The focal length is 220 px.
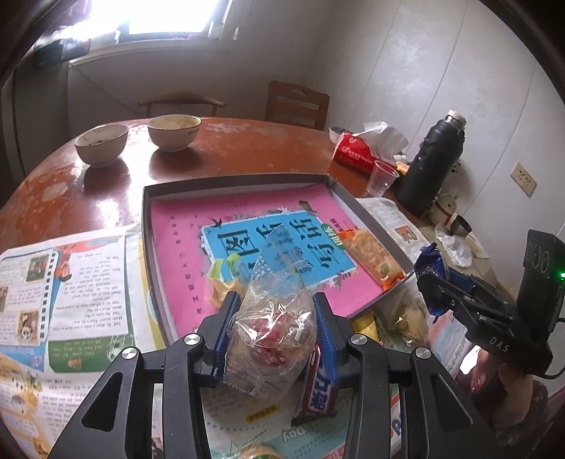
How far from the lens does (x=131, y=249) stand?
20.5 cm

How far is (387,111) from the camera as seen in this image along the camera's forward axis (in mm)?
854

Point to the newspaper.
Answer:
(70,282)

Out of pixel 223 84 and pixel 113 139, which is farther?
pixel 223 84

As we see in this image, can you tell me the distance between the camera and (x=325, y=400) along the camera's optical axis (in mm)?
133

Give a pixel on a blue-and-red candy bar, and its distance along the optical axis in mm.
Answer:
[317, 388], 135 mm

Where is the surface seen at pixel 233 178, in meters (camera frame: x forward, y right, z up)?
(0.292, -0.062, 0.088)

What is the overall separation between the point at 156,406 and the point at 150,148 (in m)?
0.453

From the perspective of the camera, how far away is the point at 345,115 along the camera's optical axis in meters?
1.083

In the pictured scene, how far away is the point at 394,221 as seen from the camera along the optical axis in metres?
0.421

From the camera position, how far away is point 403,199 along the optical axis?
1.606ft

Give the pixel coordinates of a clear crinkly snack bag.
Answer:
[272, 318]

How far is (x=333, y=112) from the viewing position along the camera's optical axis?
1.145 metres

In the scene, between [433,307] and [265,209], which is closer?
[433,307]

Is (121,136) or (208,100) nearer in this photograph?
(121,136)

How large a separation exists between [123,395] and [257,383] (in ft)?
0.215

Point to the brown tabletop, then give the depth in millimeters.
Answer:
[247,148], 474 millimeters

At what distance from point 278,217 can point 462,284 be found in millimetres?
248

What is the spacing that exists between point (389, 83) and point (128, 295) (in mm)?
1262

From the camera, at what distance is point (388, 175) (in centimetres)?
42.7

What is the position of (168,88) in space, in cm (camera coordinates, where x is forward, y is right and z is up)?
(85.2, -59.2, 82.7)

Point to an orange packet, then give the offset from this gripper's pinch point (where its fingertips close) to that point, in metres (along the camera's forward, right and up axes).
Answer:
[374,261], offset (0.125, 0.122, 0.010)
